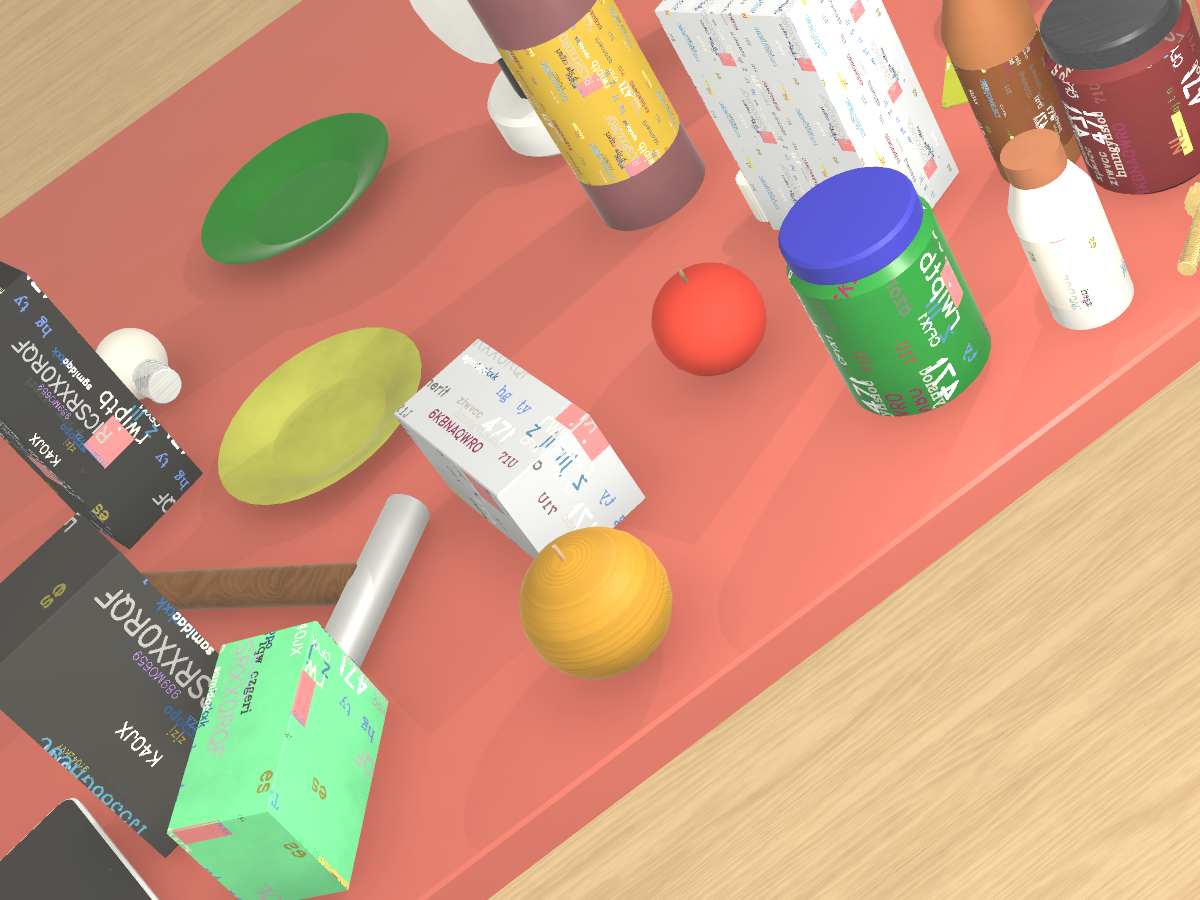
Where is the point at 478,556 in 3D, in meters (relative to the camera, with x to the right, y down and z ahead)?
(-0.069, 0.060, 1.118)

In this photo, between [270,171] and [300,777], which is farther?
[270,171]

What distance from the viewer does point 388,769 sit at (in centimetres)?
103.5

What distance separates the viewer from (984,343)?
102.3 cm

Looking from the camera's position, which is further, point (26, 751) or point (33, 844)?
point (26, 751)

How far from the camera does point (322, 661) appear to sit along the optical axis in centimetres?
102.0

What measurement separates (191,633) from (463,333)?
0.326 m

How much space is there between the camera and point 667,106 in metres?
1.237

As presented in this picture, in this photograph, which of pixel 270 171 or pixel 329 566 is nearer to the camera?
pixel 329 566

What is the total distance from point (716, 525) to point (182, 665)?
0.952ft

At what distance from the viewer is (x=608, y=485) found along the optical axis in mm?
1067

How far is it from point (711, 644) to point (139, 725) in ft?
0.995

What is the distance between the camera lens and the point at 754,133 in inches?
44.41

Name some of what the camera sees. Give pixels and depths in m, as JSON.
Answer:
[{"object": "bottle", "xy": [1064, 232], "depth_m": 0.972}, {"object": "box", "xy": [103, 674], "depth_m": 1.008}]

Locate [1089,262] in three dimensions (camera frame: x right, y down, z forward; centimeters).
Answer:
(24.5, -9.4, 98.6)

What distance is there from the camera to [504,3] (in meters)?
1.151

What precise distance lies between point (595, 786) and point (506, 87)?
23.64 inches

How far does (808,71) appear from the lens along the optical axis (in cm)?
105.1
